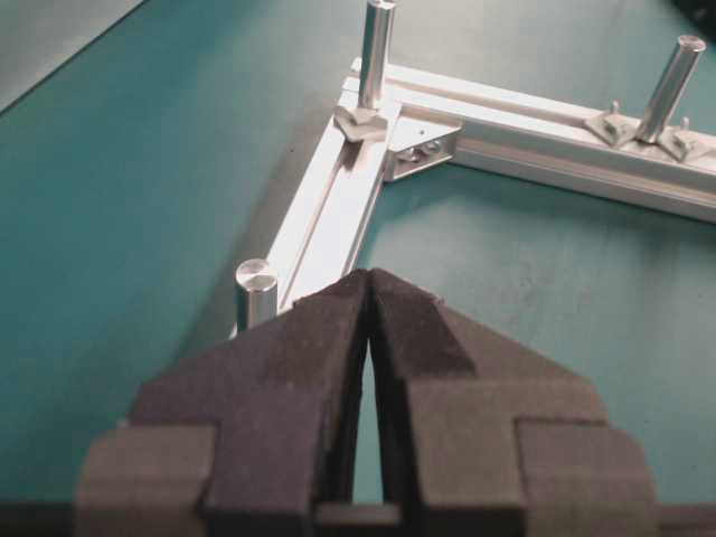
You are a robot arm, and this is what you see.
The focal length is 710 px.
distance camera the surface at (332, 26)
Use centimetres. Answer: 44.9 centimetres
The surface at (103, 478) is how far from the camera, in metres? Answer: 0.067 metres
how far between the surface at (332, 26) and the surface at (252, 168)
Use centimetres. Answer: 15.1 centimetres
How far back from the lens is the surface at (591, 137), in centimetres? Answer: 34.4 centimetres
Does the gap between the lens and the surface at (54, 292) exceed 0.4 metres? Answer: No
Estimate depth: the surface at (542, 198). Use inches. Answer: 13.9 inches
